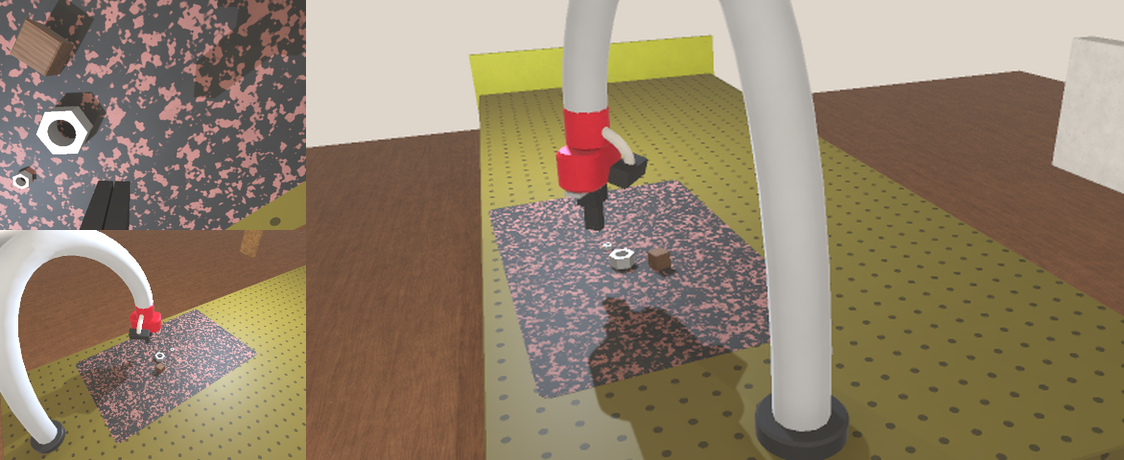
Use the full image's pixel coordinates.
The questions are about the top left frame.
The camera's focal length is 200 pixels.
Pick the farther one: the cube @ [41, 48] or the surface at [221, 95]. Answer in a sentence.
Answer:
It would be the surface at [221, 95].
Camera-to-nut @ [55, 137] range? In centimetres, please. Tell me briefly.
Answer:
14.9 cm or so.
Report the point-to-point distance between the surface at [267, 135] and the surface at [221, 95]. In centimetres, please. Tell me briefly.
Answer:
5.1 cm or so.
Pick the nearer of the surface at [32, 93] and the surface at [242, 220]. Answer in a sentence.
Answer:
The surface at [32, 93] is closest.
